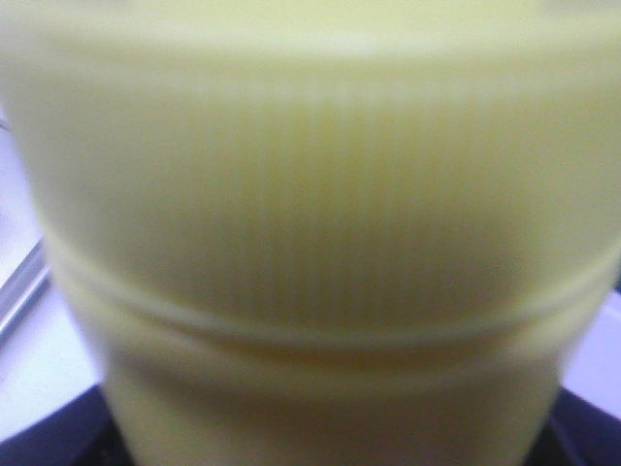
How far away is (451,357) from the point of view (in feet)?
0.691

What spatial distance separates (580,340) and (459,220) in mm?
119

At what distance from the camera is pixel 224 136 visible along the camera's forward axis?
0.216m

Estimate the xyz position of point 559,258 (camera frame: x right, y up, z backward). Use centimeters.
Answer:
(13.1, -1.9, -25.1)

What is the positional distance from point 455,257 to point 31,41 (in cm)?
24.7

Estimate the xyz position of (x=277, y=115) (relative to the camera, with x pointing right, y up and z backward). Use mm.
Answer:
(-14, 49, -219)

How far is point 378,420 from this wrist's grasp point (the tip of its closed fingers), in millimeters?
26

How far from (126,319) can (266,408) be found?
9.4cm

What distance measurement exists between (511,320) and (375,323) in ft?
0.247

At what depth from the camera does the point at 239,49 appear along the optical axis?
9.16 inches

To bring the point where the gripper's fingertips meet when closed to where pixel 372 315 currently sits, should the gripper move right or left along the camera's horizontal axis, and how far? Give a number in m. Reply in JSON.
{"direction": "right", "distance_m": 0.024}

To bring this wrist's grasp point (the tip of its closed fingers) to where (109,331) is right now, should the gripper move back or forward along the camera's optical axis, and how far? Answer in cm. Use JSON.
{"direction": "forward", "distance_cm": 4.8}

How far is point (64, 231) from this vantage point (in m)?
0.267

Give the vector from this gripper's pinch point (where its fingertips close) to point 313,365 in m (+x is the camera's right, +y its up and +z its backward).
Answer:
(-0.001, -0.008, -0.015)

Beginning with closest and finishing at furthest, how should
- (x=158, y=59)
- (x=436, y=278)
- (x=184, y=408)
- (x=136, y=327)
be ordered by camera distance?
(x=184, y=408) → (x=136, y=327) → (x=436, y=278) → (x=158, y=59)

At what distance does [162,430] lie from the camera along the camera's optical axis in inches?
2.76

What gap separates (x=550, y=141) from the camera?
24.1cm

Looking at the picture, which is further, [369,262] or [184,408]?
[369,262]

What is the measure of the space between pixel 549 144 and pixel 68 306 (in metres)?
0.244

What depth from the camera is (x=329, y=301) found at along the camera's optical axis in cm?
17.1

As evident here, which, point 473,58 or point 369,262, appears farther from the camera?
point 473,58

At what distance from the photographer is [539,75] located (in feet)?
0.822

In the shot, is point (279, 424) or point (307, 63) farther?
point (307, 63)

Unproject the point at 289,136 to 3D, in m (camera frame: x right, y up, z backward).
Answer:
(-0.008, 0.038, -0.214)

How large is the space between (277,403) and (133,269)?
172mm

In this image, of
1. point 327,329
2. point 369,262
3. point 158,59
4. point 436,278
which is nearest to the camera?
point 327,329

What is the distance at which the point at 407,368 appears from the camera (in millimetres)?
86
